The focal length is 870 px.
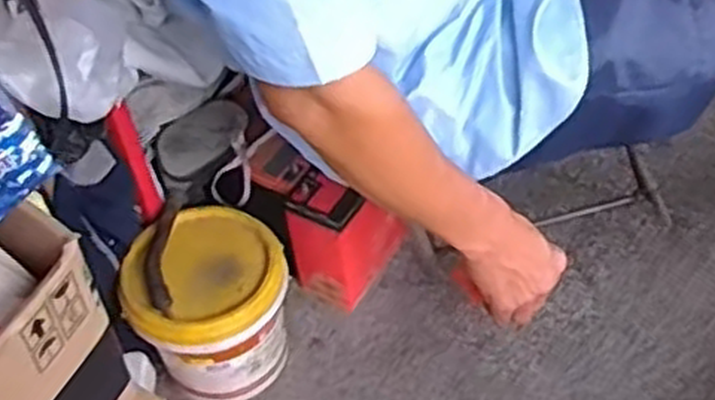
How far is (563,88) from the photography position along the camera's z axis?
29.43 inches

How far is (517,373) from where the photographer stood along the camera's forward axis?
100.3 centimetres

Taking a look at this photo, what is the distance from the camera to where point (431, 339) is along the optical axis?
1.047 m

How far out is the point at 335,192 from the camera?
38.62 inches

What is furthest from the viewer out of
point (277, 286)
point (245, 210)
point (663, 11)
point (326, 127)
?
point (245, 210)

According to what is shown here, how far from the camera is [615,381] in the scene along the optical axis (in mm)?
991

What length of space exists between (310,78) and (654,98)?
0.338m

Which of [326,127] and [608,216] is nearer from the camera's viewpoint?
[326,127]

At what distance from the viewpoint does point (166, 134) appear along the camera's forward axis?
1026 mm

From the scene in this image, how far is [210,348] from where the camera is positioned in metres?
0.899

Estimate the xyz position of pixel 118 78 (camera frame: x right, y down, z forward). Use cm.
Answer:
(-22.3, -11.4, 81.0)

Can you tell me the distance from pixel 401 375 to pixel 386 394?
0.030m

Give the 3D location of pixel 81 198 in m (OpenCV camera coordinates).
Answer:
(-0.281, -0.002, 0.884)

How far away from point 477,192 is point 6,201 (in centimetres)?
41.1

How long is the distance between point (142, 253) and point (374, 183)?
34.1cm

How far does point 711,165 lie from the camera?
1202mm

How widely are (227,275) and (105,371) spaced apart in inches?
11.12

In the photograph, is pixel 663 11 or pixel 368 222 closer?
pixel 663 11

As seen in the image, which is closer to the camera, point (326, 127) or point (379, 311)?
point (326, 127)

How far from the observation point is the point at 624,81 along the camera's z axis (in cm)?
76.2

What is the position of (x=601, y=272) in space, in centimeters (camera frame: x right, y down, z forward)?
(30.5, 9.2, 109.0)

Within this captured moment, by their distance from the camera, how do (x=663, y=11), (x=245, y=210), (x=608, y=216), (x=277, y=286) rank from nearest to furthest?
(x=663, y=11)
(x=277, y=286)
(x=245, y=210)
(x=608, y=216)

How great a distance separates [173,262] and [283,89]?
1.086 ft
